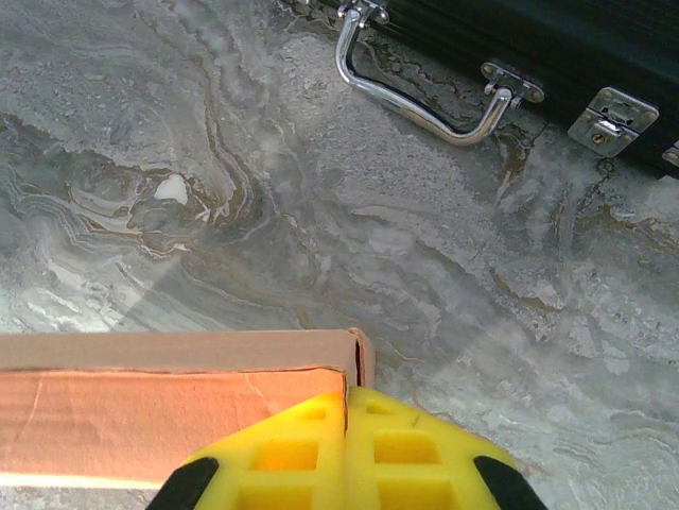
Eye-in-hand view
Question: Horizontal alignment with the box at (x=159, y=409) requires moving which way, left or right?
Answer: left

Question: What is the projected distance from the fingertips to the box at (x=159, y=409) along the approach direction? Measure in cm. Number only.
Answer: 1.4

